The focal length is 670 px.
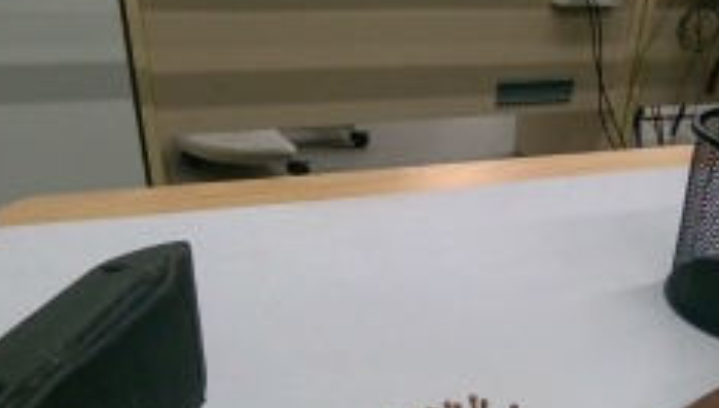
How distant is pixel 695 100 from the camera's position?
1720 millimetres

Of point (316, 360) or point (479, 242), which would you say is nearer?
point (316, 360)

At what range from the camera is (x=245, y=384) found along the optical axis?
0.291m

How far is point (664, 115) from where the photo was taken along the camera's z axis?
1.701 meters

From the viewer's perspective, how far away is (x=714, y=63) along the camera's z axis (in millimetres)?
1683

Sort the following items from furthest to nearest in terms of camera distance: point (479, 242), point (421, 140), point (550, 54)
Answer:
point (421, 140)
point (550, 54)
point (479, 242)

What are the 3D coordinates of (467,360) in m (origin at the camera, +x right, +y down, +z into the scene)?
(0.050, 0.072, 0.302)

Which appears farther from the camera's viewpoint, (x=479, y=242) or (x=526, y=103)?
(x=526, y=103)

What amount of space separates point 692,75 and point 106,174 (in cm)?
143.6

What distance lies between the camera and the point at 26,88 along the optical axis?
1.337 meters

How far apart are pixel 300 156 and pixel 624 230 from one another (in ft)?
5.896

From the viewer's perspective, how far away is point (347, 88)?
60.23 inches

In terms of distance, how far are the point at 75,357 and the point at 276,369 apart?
0.236m

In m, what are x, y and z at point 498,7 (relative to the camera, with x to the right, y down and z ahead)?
(0.320, -0.449, 1.522)

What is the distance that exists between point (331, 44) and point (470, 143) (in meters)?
1.024

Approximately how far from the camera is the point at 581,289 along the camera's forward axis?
0.357 metres

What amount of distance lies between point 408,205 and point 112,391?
0.387 meters

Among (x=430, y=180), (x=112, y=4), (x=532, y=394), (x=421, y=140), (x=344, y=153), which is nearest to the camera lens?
(x=532, y=394)

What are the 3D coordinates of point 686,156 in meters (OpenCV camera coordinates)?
(0.310, -0.046, 0.604)

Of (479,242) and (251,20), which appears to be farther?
(251,20)

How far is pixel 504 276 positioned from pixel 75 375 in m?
0.321

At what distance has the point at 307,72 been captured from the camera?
58.75 inches

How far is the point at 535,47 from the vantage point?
5.196 feet
